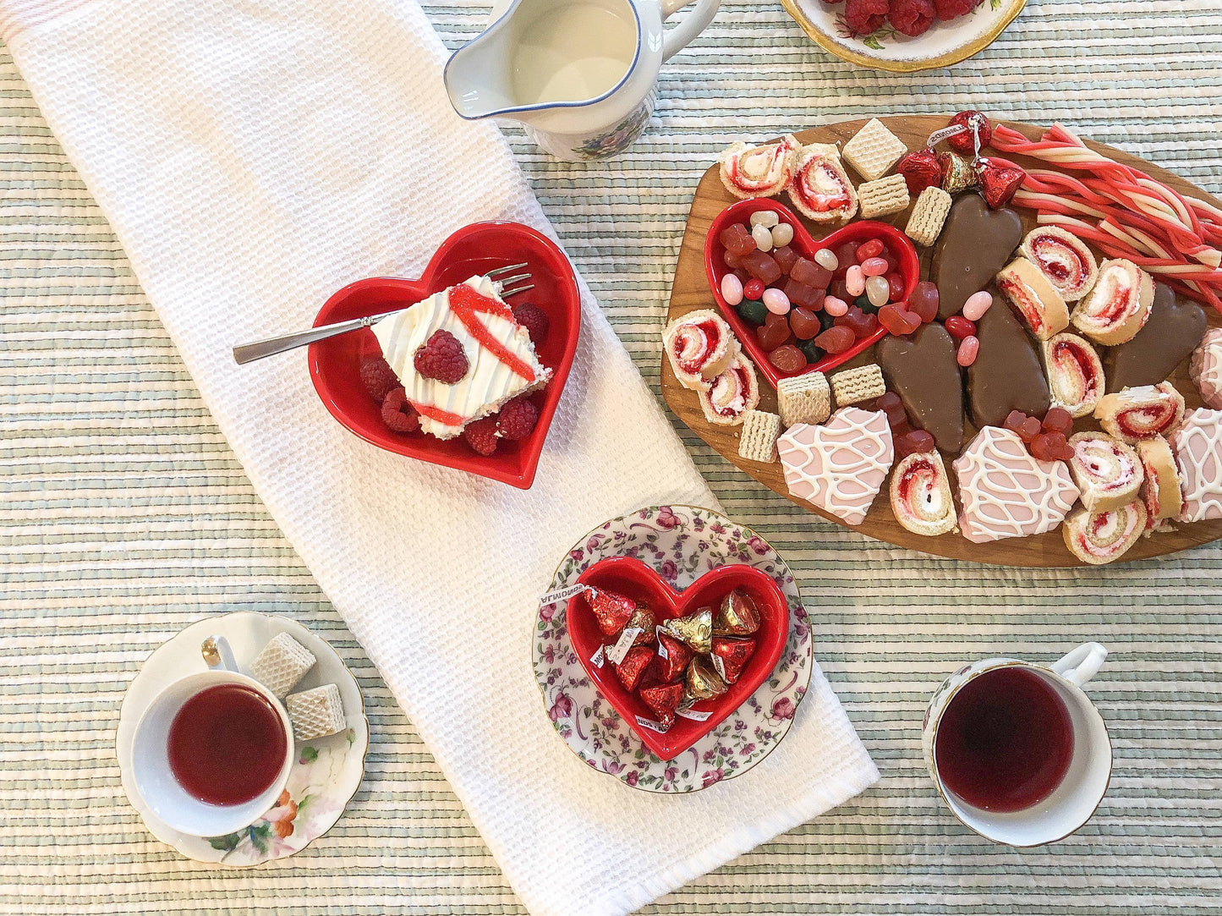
the pink frosted heart cookie located at 1010,488 to the white teacup located at 1081,762 straight line	5.6 inches.
the silver fork located at 365,322 length	6.1 inches.
the red heart-shaped bowl located at 436,279 camera distance	24.3 inches.
